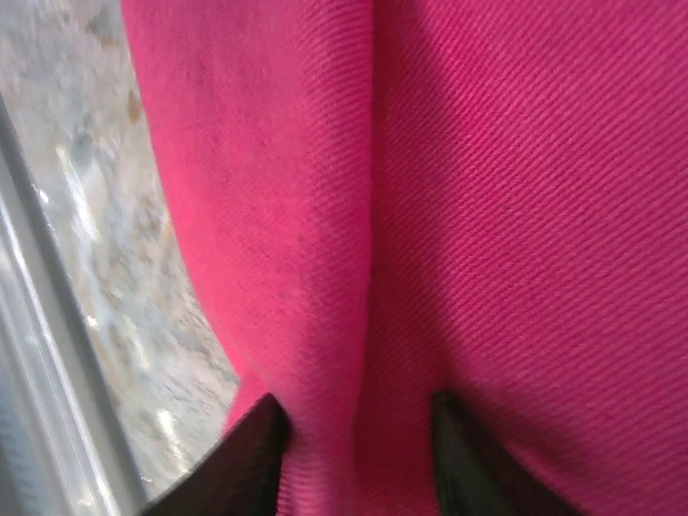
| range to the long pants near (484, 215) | 9 centimeters |
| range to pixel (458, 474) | 7 centimeters |
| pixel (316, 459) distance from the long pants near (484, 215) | 7 centimeters |
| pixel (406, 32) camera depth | 9 centimeters |
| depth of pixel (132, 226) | 18 centimeters |
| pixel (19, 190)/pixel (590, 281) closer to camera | pixel (590, 281) |
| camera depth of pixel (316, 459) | 10 centimeters |
